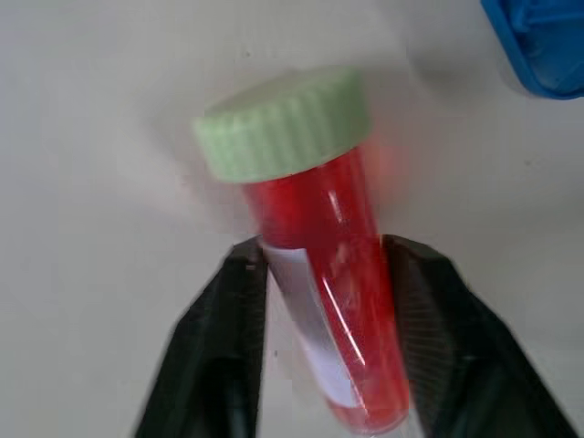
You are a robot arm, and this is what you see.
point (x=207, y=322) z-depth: 6.7 cm
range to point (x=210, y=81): 8.3 cm
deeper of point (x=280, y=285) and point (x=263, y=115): point (x=280, y=285)
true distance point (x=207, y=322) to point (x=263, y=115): 4.0 cm
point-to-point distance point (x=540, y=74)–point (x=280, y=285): 8.5 cm
